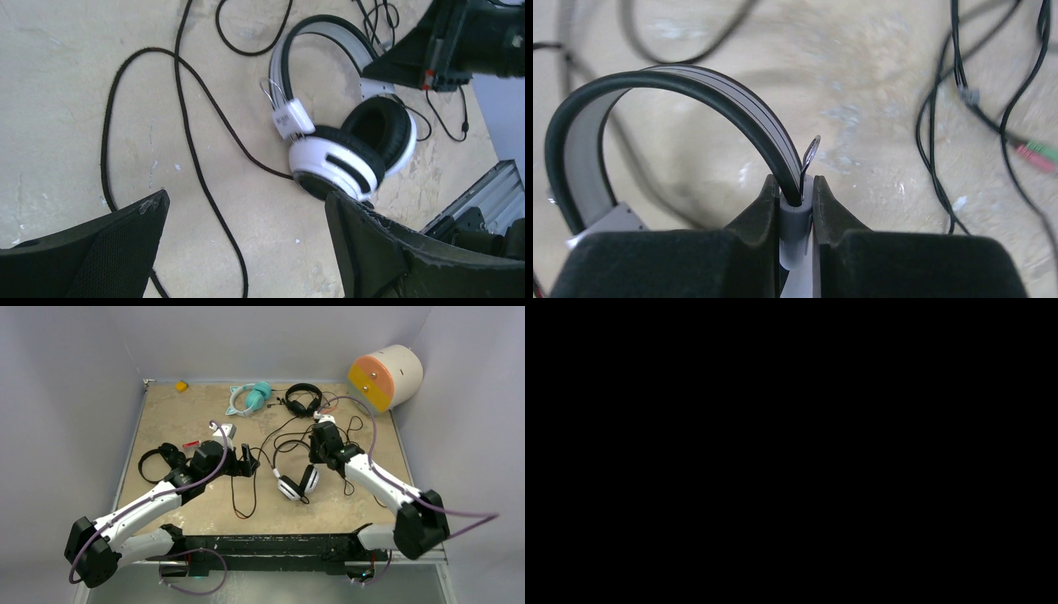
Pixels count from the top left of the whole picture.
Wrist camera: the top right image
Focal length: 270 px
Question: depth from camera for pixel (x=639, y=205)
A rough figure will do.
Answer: 26 centimeters, roughly.

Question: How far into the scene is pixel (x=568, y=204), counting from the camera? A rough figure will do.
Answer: It's about 14 centimeters away.

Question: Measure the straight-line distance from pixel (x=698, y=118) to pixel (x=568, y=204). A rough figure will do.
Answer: Estimated: 12 centimeters.

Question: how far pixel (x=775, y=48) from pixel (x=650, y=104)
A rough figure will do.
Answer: 12 centimeters

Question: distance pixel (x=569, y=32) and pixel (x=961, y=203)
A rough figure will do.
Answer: Best guess: 36 centimeters.

